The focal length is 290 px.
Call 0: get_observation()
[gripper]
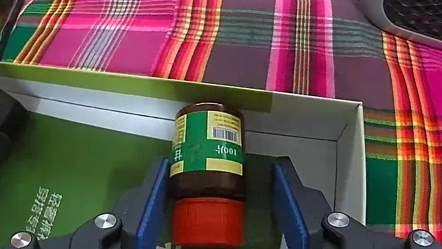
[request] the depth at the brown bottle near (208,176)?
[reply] 10.2 centimetres from the camera.
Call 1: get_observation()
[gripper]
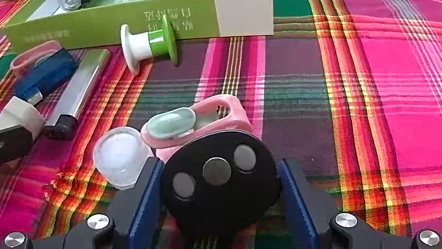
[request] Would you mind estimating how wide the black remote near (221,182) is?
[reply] Roughly 4.5 centimetres.
